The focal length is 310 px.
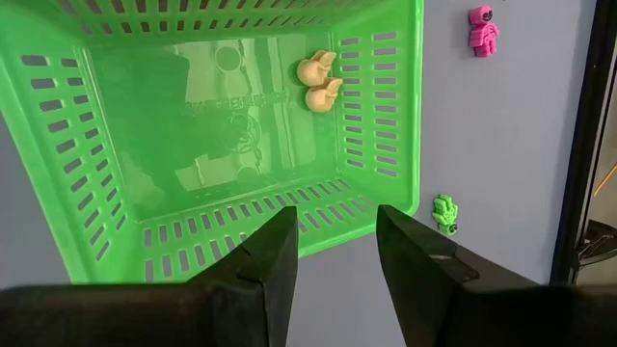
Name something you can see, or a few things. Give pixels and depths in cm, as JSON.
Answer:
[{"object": "green basket", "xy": [231, 125], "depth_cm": 16.9}]

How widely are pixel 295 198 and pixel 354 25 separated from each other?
9.8 centimetres

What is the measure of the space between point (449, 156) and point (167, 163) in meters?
0.21

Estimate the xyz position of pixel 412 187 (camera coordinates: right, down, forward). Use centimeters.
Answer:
(5.5, 0.7, 16.2)

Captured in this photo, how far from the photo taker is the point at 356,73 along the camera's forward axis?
17.2cm

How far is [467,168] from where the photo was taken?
26.2cm

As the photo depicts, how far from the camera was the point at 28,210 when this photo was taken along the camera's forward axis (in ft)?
0.46

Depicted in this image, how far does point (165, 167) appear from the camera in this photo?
160 mm

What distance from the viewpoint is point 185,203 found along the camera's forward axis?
16.8 cm

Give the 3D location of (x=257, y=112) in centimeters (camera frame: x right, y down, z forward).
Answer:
(-2.7, -3.4, 17.3)

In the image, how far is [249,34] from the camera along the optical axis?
0.522 ft

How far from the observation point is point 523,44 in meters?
0.26

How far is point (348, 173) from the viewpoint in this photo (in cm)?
19.8

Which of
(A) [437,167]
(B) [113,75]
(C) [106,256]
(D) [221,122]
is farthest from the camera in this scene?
(A) [437,167]

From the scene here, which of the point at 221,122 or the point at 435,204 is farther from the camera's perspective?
the point at 435,204

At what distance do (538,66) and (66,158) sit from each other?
34.2cm

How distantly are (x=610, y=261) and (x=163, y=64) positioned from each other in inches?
21.08

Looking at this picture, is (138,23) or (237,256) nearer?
(237,256)
